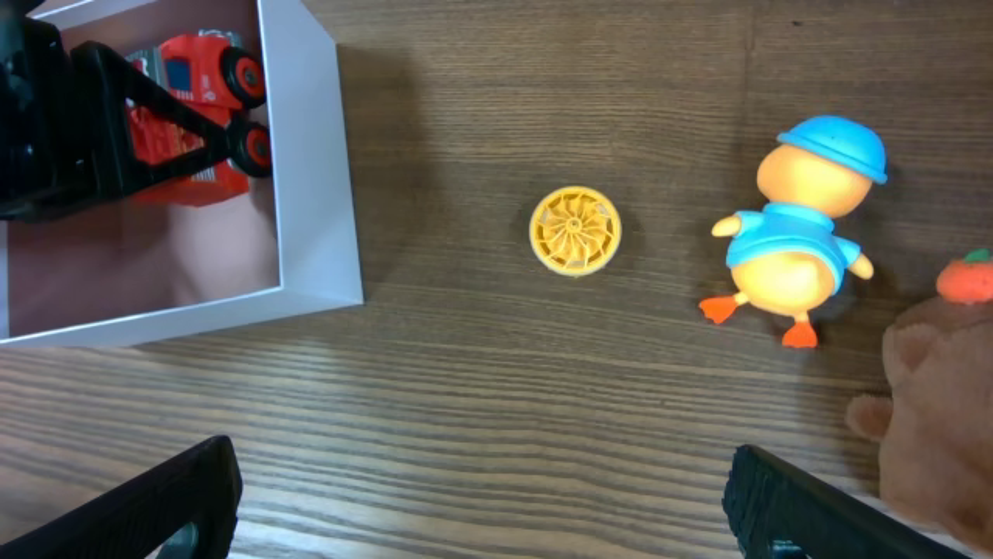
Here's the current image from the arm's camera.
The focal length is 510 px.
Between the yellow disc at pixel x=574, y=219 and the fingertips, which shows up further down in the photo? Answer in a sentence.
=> The fingertips are further down in the photo.
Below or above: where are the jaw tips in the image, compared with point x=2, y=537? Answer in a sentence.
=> In the image, the jaw tips are above point x=2, y=537.
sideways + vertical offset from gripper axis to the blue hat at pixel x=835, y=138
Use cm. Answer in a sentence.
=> The alignment correction needed for the blue hat at pixel x=835, y=138 in the tool frame is 16.6 centimetres right and 3.2 centimetres up.
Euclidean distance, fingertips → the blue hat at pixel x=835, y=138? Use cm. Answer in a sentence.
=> Right now, the blue hat at pixel x=835, y=138 is 24.6 centimetres from the gripper tips.
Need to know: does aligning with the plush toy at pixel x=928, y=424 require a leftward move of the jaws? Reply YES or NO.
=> NO.
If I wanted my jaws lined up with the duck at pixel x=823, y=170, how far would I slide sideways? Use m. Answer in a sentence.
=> Seen from the wrist camera, the duck at pixel x=823, y=170 is offset from the fingertips by 0.162 metres right.
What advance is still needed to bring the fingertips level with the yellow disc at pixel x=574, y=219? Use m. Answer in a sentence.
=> The gripper's remaining advance to be level with the yellow disc at pixel x=574, y=219 is 0.203 metres.
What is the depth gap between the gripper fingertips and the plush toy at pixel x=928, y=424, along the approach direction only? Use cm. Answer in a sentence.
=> The along-axis distance from the fingertips to the plush toy at pixel x=928, y=424 works out to 10.7 centimetres.
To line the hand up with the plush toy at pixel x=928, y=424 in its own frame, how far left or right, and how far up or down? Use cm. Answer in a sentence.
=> In the tool frame, pointing the fingers straight at the plush toy at pixel x=928, y=424 calls for a shift of 19.7 centimetres right and 8.3 centimetres down.
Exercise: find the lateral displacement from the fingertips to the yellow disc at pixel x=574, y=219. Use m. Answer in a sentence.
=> In the left-right direction, the yellow disc at pixel x=574, y=219 is displaced from the claw by 0.046 metres right.
